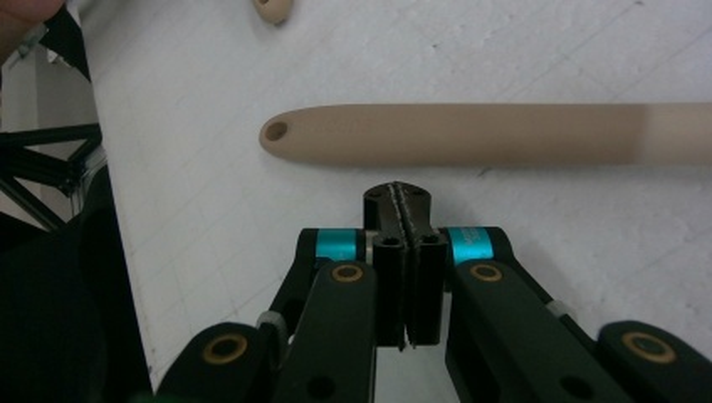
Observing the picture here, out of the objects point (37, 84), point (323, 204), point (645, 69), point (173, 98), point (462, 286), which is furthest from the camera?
point (37, 84)

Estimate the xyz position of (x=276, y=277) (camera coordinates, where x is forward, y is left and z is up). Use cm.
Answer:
(13.6, 3.0, -2.9)

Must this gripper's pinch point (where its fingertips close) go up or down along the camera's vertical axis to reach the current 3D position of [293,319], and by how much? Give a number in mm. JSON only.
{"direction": "down", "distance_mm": 17}

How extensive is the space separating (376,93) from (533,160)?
0.063 meters

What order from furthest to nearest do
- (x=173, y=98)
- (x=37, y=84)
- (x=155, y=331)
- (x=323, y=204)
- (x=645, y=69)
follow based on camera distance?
(x=37, y=84)
(x=173, y=98)
(x=155, y=331)
(x=323, y=204)
(x=645, y=69)

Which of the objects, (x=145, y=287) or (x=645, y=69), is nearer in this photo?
(x=645, y=69)

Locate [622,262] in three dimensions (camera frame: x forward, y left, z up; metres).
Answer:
(0.090, -0.066, -0.016)

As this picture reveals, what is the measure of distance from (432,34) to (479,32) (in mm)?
17

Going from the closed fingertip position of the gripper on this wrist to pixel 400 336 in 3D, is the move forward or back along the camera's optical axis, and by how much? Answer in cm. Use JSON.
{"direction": "back", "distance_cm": 3.7}

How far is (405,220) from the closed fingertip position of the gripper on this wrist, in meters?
0.032

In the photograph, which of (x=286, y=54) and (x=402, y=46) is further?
(x=286, y=54)

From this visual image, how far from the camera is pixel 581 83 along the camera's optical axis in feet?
0.348

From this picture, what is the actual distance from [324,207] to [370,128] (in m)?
0.037

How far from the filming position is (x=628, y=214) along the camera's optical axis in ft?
0.303

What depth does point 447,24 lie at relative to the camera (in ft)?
0.434

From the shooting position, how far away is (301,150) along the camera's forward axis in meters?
0.129

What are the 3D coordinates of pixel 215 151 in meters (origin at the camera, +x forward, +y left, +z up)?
(0.170, 0.065, 0.023)

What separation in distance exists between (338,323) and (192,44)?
0.204 metres

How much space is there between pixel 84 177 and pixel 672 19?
179.5cm

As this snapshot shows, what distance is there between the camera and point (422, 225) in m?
0.077

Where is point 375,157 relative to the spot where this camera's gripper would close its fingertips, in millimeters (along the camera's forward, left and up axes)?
(3, 3, 20)

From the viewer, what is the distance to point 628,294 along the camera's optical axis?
0.088m

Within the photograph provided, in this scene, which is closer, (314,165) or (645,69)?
(645,69)

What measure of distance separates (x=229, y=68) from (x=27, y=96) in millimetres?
2606

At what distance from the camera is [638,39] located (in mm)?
102

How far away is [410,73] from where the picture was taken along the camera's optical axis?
0.439ft

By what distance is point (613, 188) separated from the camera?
95 mm
